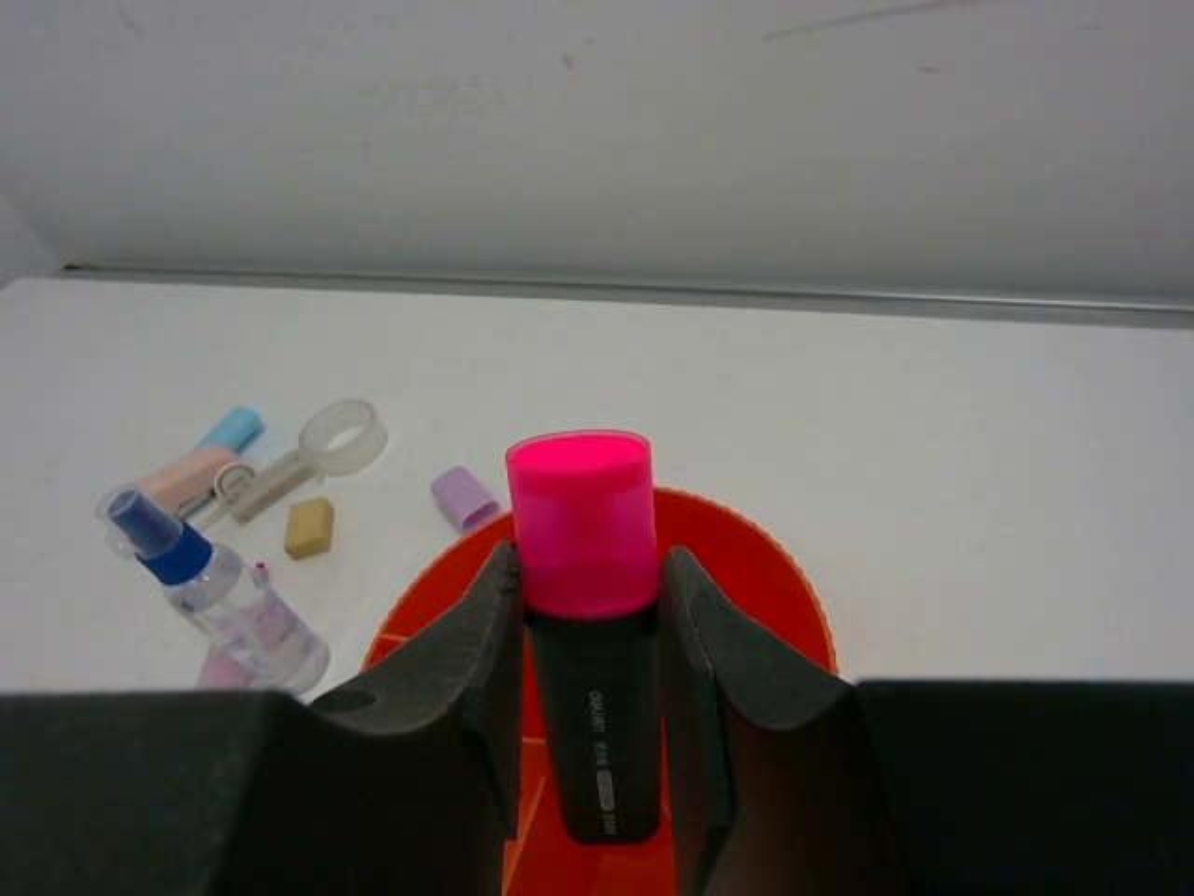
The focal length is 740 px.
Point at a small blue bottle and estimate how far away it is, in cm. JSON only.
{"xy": [206, 577], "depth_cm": 28.9}
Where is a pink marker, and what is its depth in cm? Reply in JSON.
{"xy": [583, 490], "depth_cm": 11.9}
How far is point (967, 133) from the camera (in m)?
0.416
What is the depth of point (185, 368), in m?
0.577
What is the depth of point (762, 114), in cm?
45.3
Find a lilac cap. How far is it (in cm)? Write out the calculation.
Pixel: (458, 493)
Edges: (445, 514), (480, 484)
Size in pixels = sqrt((480 - 445)^2 + (514 - 484)^2) = 46 px
Physical size: about 2.4 cm
Depth = focal length * physical size / size in pixels = 740 * 2.4 / 46 = 38.6 cm
